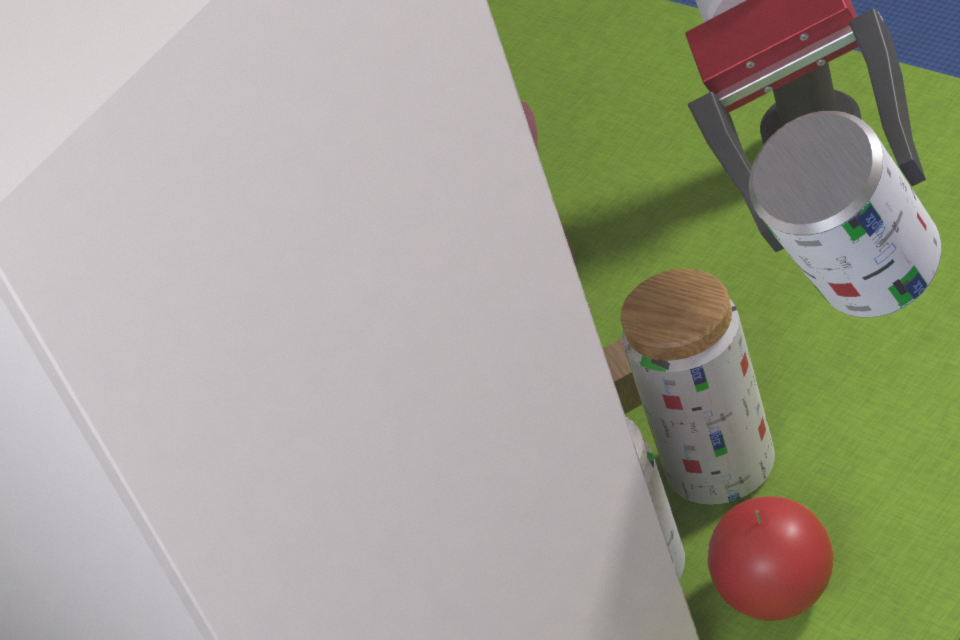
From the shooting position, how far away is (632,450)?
1151mm

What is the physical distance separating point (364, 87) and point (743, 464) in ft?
1.786

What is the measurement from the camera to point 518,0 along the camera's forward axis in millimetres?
1840

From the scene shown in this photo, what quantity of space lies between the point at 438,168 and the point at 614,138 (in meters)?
0.737

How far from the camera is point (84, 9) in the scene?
0.834 meters

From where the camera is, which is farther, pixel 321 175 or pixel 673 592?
pixel 673 592

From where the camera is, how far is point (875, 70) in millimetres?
1184

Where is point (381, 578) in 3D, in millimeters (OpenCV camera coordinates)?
(-46, 121, 1001)

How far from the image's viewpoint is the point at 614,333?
152.4cm

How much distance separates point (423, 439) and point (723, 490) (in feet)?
1.373

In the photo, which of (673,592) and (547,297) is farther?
(673,592)

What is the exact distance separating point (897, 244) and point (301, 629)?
1.297 feet

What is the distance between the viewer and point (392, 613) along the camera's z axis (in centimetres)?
101.5

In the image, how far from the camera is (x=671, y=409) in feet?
4.341

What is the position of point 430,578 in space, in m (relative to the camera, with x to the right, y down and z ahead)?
(-0.024, 0.124, 1.033)

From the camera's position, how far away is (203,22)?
815 millimetres

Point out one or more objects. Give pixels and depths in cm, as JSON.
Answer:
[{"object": "jar", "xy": [697, 386], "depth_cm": 130.5}]

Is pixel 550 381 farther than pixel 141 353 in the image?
Yes
